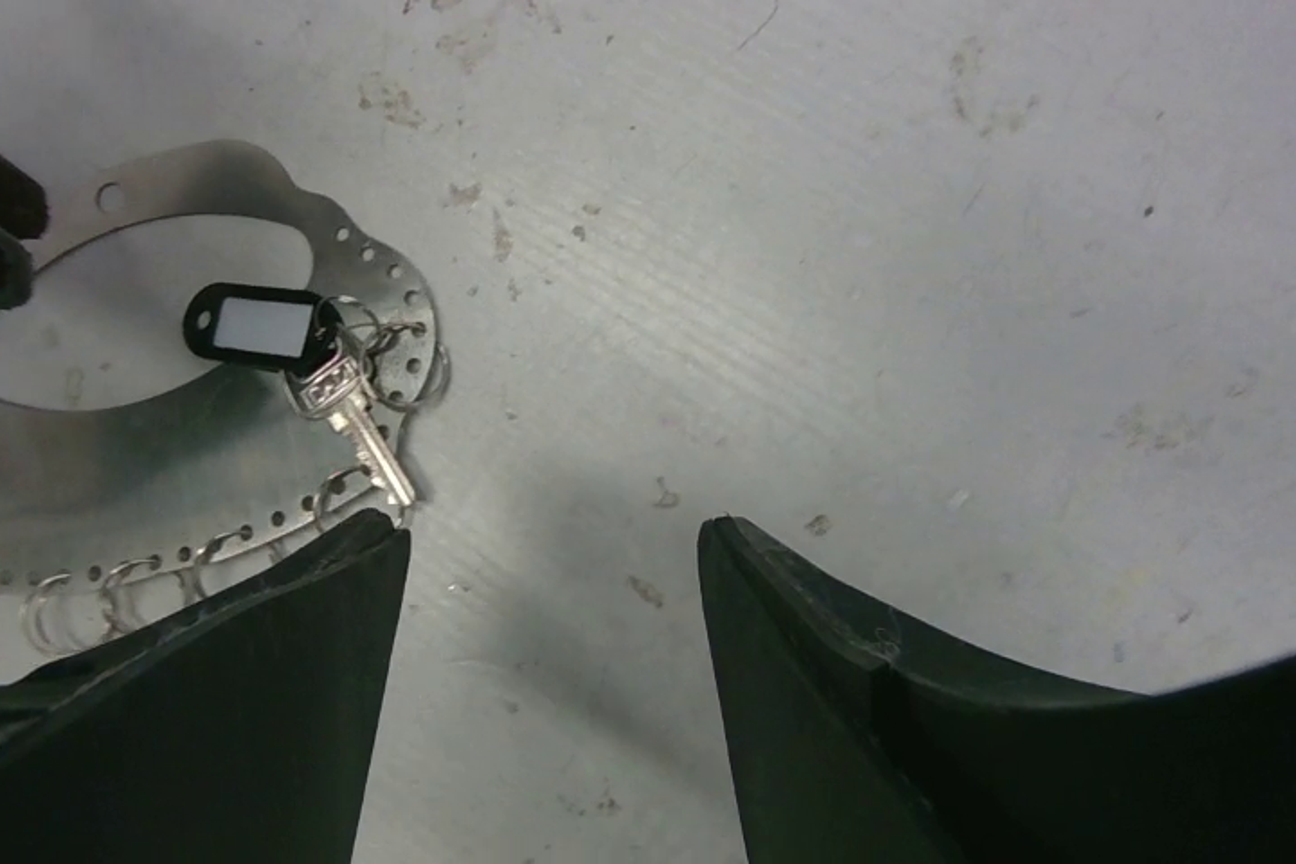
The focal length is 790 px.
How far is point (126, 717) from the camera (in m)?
0.057
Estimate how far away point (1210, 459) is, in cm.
17.4
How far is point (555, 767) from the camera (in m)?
0.197
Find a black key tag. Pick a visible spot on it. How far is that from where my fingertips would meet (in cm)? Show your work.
Where the fingertips would meet: at (549, 526), depth ≈ 14.9 cm
Black key tag: at (265, 328), depth ≈ 21.2 cm
Forward = object depth - fingertip depth = 21.2 - 14.9 = 6.3 cm
Right of the fingertips ≈ -7.9 cm
Down from the fingertips ≈ -4.6 cm
Straight-line distance = √(forward² + right² + down²) = √(6.3² + (-7.9)² + (-4.6)²) = 11.1 cm
